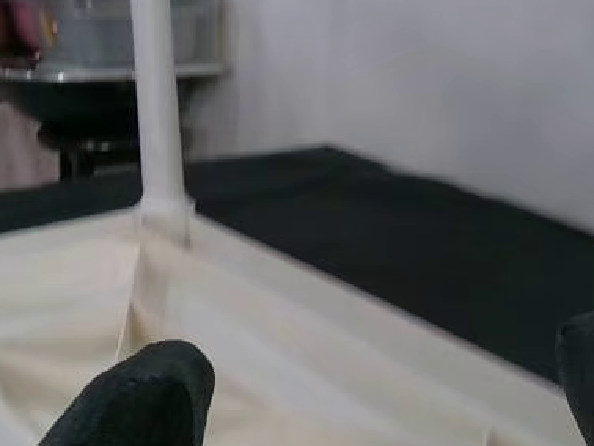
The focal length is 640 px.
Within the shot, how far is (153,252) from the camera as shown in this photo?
0.524 metres

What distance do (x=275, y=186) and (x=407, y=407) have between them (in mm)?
529

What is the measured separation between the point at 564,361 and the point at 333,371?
26.7 cm

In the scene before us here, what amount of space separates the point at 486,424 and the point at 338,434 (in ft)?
0.235

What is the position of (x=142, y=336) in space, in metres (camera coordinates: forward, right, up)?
(0.398, -0.094, -0.070)

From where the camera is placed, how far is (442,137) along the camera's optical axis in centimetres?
86.8

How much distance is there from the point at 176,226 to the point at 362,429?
1.072ft

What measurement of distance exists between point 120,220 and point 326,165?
0.380 m

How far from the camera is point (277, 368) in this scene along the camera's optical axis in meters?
0.364

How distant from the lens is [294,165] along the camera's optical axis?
0.899 m

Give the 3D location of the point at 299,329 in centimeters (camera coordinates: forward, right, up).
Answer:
(40.3, 0.3, -6.7)

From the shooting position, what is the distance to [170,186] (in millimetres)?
626

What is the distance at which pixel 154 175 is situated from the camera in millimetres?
624

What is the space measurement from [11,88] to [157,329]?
2.837 ft

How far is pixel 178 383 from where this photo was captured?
8.7 centimetres

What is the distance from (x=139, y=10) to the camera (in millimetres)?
585

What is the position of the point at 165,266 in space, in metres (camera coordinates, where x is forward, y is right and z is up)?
(0.503, -0.099, -0.034)

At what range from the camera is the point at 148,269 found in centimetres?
49.4
